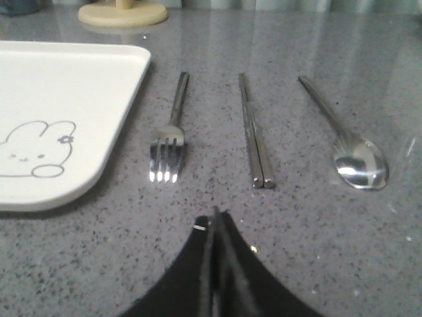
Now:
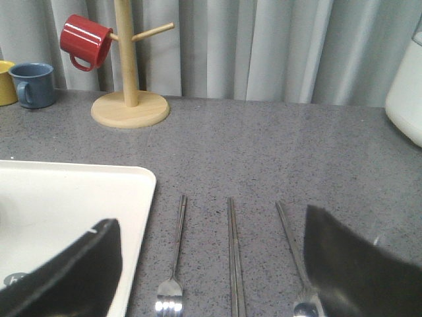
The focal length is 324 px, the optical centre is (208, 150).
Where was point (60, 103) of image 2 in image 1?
[44, 11]
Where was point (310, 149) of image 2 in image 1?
[334, 41]
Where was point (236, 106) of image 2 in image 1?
[244, 14]
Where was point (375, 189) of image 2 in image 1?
[417, 67]
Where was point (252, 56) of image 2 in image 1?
out of view
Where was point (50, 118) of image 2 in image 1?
[31, 20]
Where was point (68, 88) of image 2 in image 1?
[54, 2]
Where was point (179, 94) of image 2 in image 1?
[178, 6]
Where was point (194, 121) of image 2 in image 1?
[196, 23]
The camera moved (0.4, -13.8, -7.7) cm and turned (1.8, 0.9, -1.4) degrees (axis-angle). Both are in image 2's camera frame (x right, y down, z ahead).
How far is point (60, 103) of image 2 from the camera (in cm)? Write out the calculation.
Same point in image 1: (44, 11)
Lens distortion: small
With the camera's turn undone = (44, 11) rotated by (-1.8, -0.9, 1.4) degrees = (43, 18)
Parallax in y = 18 - 103 = -85 px
Pixels from centre = 18 - 150 = -132 px
Depth = (focal length × move down - pixels from centre × move ahead) / parallax = (324 × (-13.8) - (-132) × (-7.7)) / (-85) = (-4471.2 - 1016.4) / (-85) = -5487.6 / (-85) = 64.6 cm
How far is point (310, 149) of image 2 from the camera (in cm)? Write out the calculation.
Same point in image 1: (334, 41)
Lens distortion: small
With the camera's turn undone = (334, 41) rotated by (-1.8, -0.9, 1.4) degrees = (329, 56)
Parallax in y = 56 - 149 = -93 px
Pixels from centre = 56 - 150 = -94 px
Depth = (focal length × move down - pixels from centre × move ahead) / parallax = (324 × (-13.8) - (-94) × (-7.7)) / (-93) = (-4471.2 - 723.8) / (-93) = -5195 / (-93) = 55.9 cm
